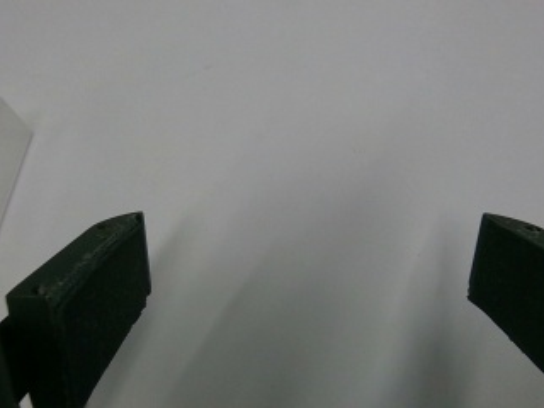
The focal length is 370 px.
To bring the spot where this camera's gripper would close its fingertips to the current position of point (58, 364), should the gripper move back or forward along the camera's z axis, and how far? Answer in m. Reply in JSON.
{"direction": "back", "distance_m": 0.052}

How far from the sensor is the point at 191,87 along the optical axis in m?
0.18

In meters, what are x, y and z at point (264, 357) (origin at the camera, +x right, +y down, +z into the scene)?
(-0.002, 0.048, 0.116)

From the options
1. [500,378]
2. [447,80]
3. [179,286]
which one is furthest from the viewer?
[447,80]

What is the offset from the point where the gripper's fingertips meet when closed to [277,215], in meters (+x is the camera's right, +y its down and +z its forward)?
(-0.009, -0.003, 0.026)

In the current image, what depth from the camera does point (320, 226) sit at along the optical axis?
135 millimetres

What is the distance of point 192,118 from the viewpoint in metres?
0.17

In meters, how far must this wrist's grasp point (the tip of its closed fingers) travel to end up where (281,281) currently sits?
0.03

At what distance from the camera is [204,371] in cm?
11.6

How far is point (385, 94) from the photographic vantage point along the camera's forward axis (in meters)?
0.16

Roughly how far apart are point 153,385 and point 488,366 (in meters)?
0.10

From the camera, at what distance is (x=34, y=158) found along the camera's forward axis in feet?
0.55

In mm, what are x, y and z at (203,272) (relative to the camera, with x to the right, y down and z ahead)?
(-25, 25, 132)

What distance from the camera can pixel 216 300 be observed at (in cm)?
12.6

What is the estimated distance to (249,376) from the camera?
114 mm

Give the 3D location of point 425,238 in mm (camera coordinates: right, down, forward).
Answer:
(54, 12, 129)

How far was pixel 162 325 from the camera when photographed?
0.408 ft

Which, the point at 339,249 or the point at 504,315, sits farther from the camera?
the point at 339,249

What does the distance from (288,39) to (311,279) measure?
12.6 centimetres

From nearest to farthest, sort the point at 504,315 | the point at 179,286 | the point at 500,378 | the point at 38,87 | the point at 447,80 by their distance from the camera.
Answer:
the point at 504,315 < the point at 500,378 < the point at 179,286 < the point at 447,80 < the point at 38,87

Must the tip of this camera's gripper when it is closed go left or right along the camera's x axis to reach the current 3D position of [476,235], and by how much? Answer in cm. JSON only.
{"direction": "right", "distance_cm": 6.0}

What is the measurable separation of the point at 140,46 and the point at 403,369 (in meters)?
0.20

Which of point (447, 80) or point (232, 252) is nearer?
point (232, 252)

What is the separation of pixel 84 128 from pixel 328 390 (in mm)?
153

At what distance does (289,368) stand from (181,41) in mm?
170

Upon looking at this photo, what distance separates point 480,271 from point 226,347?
78 millimetres

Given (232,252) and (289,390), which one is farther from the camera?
(232,252)
